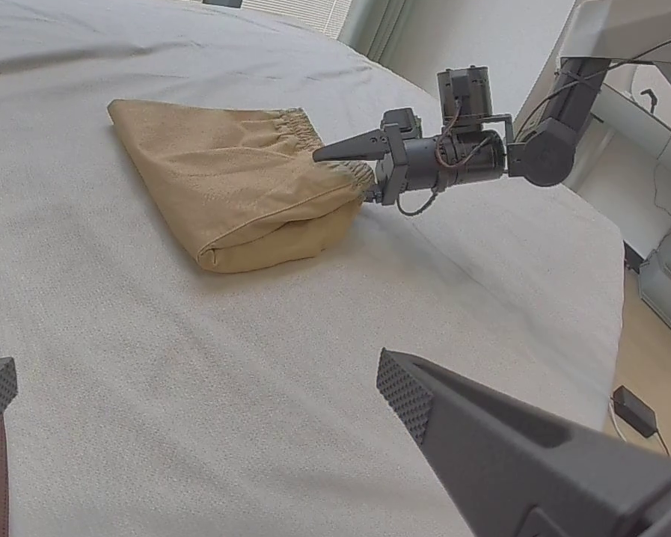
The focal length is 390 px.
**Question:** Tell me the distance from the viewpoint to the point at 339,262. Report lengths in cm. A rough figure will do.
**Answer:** Its depth is about 41 cm.

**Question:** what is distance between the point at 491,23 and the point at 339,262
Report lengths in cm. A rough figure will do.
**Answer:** Around 191 cm.

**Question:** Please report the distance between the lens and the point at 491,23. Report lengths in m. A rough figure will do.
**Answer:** Around 1.72 m.

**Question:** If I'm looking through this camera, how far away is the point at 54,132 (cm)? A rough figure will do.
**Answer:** That's 32 cm.

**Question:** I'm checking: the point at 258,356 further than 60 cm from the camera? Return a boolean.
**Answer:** False

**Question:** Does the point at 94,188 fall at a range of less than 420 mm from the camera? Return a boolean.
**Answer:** True

